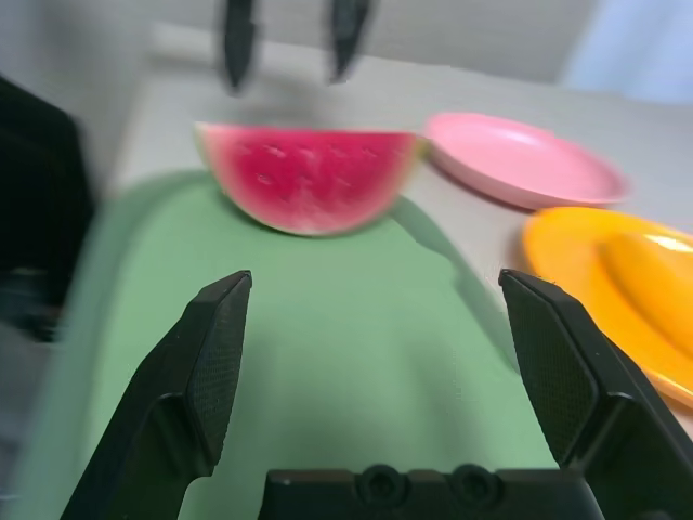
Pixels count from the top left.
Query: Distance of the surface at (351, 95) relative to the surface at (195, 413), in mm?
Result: 479
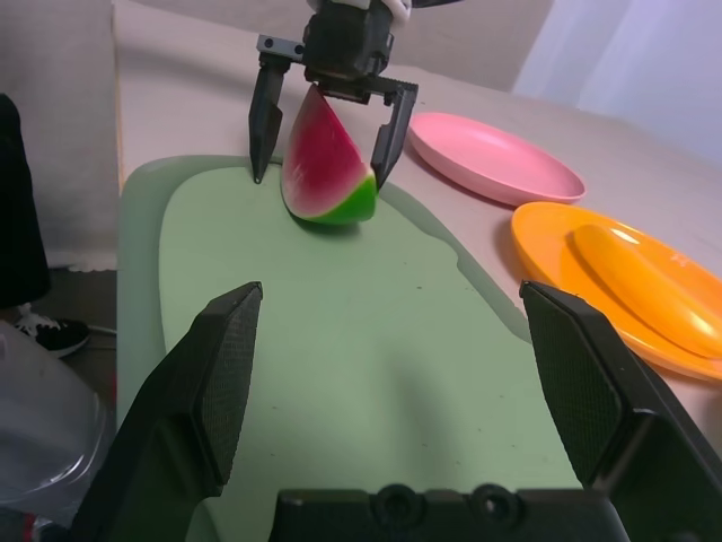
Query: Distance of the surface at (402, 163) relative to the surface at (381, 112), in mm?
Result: 139
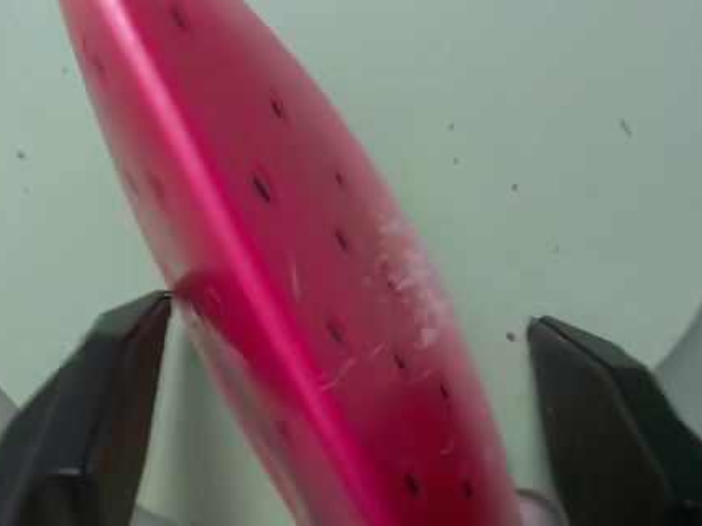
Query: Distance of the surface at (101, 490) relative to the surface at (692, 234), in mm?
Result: 119
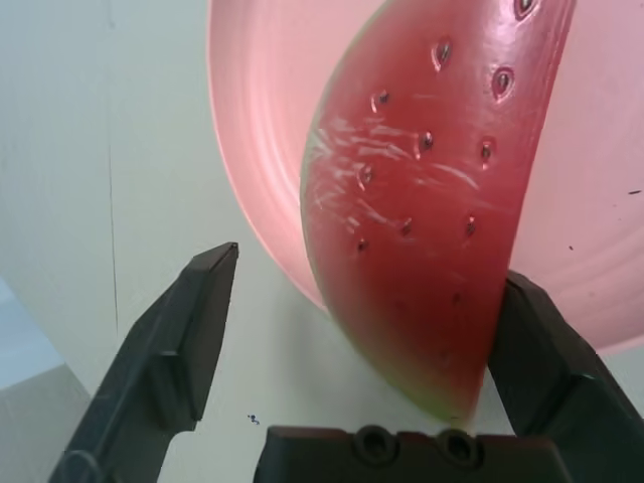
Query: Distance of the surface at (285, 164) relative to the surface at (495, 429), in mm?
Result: 125
